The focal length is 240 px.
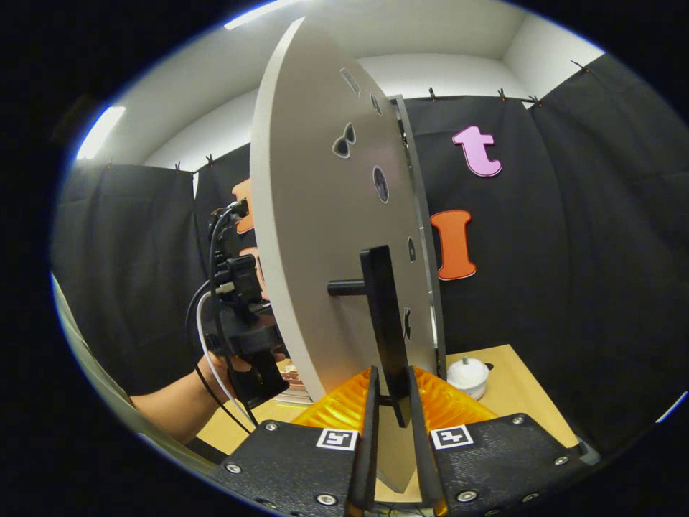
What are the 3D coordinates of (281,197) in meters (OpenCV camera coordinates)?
(-0.036, -0.038, 0.122)

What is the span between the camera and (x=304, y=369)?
0.408ft

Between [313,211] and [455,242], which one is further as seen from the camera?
[455,242]

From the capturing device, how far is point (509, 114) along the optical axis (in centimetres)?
79.0

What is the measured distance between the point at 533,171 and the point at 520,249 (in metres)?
0.481

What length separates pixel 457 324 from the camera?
936 mm

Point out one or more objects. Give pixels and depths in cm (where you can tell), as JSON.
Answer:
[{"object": "small white lidded pot", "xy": [468, 375], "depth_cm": 51.4}, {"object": "door", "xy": [314, 237], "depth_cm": 14.4}, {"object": "wooden table", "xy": [522, 388], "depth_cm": 46.1}, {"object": "black bar handle", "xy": [385, 323]}]

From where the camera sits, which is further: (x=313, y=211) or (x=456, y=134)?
(x=456, y=134)

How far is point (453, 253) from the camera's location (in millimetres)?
923

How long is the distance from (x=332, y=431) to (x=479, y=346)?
1149mm

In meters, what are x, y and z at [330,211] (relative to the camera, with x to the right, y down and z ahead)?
(-0.011, -0.038, 0.163)

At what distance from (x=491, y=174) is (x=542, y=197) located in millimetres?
308

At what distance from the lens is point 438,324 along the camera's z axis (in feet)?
1.503

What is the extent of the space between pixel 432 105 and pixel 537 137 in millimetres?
634

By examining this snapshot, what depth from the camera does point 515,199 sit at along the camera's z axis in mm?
829

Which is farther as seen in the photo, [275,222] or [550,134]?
[550,134]

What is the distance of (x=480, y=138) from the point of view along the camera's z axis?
853 millimetres

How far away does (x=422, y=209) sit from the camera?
45.4cm
